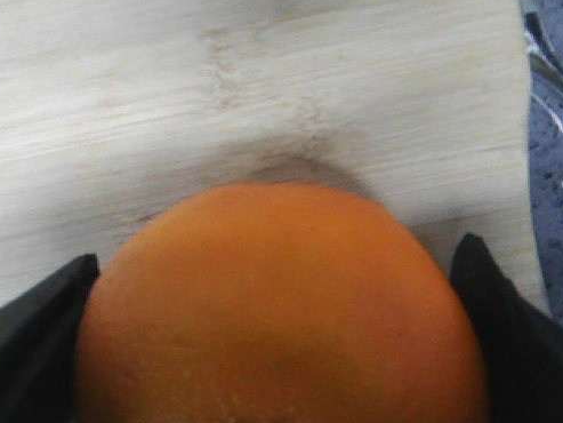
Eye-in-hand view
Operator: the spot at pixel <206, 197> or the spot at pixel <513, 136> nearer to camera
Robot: the spot at pixel <206, 197>
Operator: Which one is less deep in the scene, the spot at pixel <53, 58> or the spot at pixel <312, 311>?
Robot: the spot at pixel <312, 311>
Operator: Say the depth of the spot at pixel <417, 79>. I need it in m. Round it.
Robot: 0.13 meters
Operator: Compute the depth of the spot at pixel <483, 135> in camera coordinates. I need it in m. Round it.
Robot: 0.13 meters
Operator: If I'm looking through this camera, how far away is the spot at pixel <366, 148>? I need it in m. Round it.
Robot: 0.13 meters
